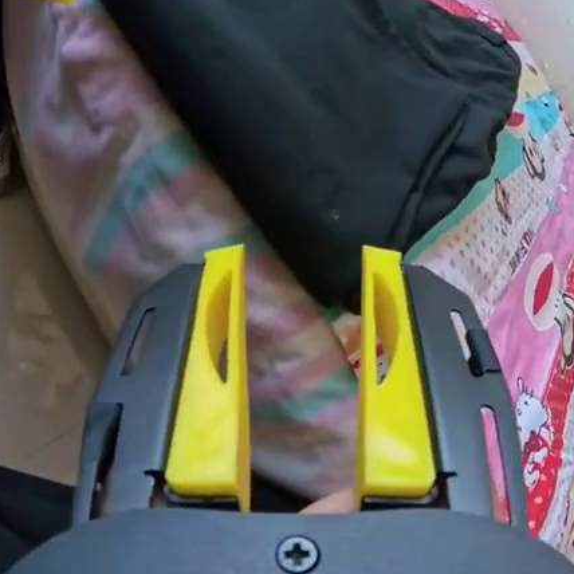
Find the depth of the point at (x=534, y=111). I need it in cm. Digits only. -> 81
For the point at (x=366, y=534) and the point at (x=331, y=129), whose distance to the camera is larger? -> point at (x=331, y=129)
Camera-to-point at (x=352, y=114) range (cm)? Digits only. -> 25
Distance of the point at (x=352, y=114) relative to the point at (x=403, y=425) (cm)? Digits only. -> 24
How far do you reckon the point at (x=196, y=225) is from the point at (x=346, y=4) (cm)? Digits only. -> 27
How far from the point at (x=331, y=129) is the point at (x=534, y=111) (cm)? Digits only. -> 94
